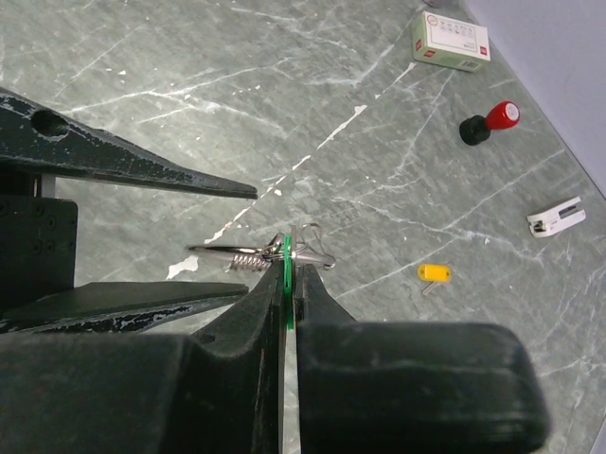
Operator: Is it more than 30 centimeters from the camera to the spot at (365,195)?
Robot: yes
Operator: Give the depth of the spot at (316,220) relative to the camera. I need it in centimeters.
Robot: around 44.2 centimeters
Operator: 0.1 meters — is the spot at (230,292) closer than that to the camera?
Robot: no
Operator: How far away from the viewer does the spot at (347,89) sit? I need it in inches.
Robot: around 19.1 inches
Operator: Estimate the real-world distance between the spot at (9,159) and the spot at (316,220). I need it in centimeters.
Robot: around 35.3 centimeters
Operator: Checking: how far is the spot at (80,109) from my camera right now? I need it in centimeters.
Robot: around 36.7 centimeters
